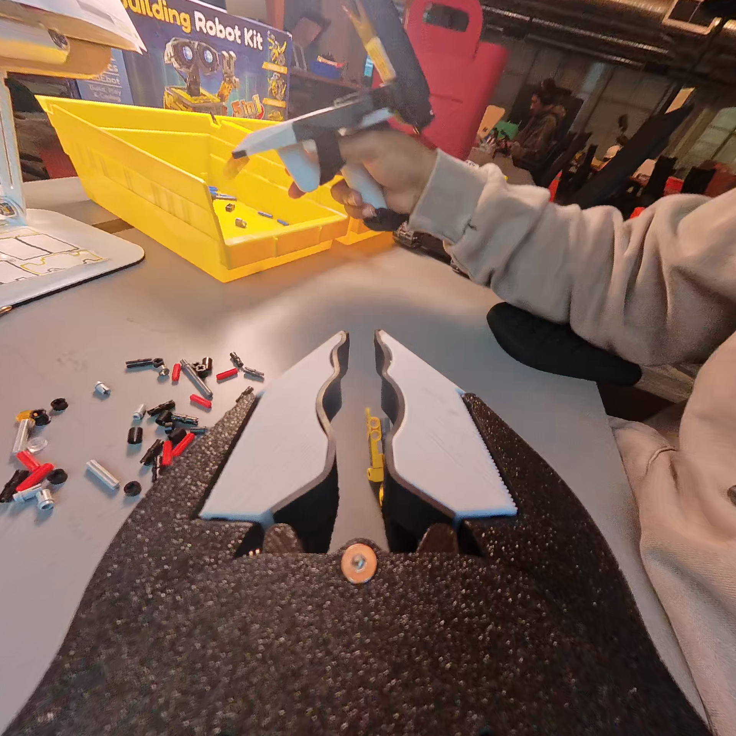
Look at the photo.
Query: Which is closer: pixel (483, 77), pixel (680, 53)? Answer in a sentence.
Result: It looks like pixel (483, 77) is nearer.
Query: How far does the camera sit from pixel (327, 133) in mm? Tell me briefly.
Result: Looks like 276 millimeters.
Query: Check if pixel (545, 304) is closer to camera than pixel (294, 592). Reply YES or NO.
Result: NO.
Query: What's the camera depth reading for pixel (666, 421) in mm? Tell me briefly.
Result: 317 millimeters, roughly.
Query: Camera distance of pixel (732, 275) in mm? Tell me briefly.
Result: Looks like 256 millimeters.
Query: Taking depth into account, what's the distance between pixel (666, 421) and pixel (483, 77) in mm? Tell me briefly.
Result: Around 919 millimeters.
